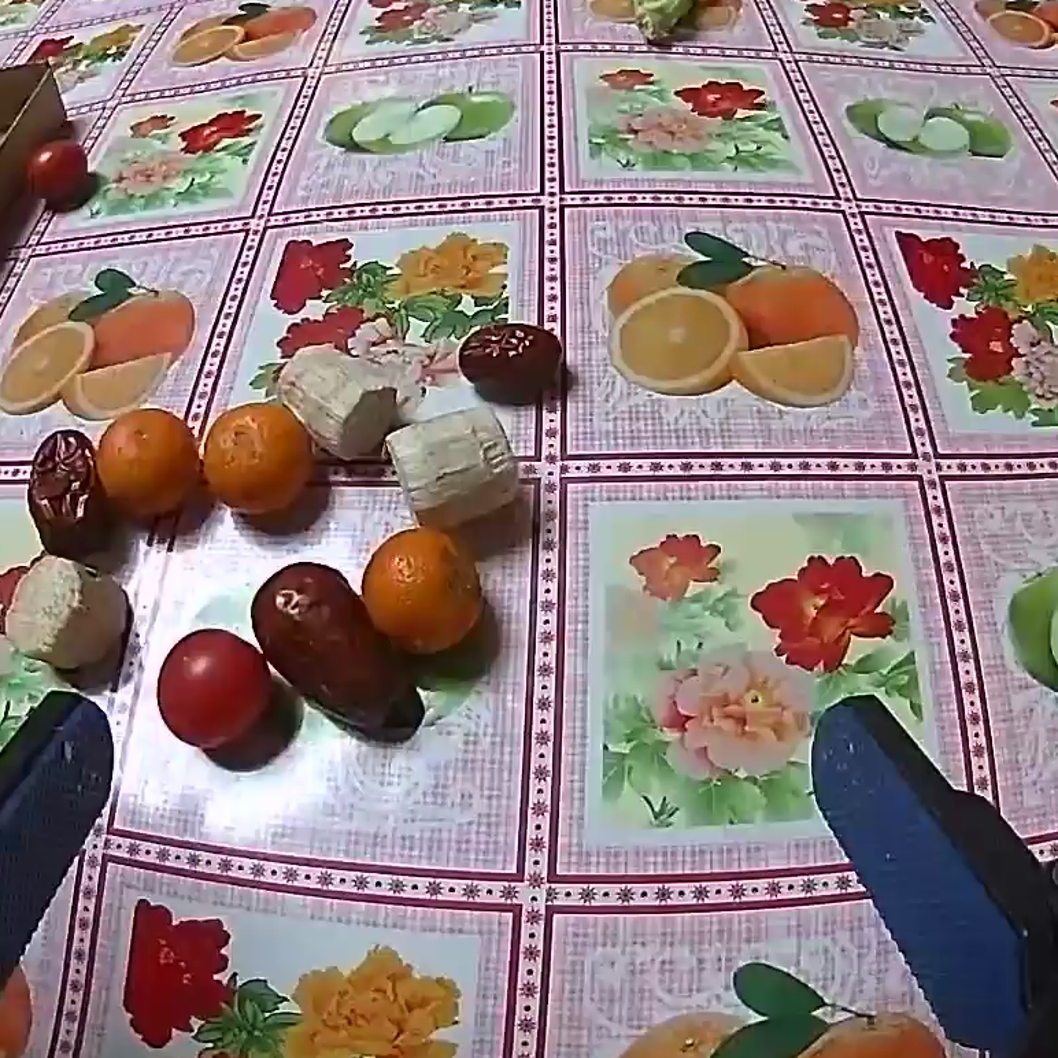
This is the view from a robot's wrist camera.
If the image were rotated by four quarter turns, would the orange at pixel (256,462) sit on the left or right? left
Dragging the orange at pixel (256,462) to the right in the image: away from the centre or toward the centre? toward the centre
